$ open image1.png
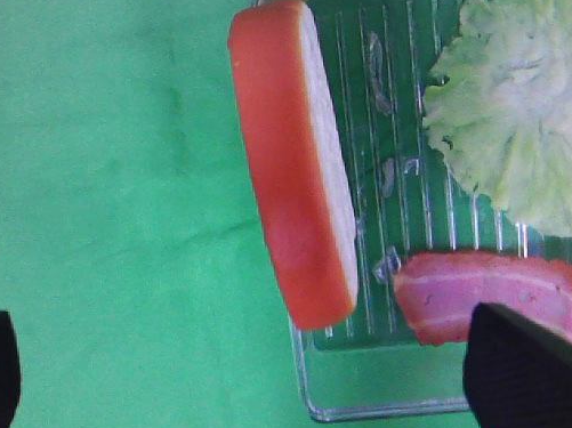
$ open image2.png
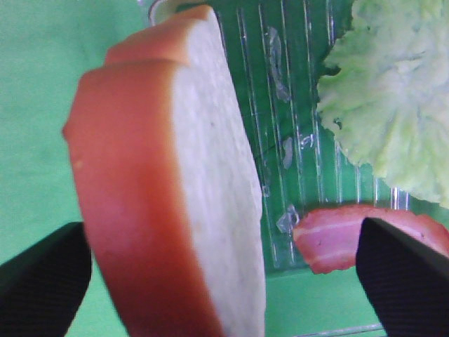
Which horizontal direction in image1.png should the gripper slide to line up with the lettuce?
Right
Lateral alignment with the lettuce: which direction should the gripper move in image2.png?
Right
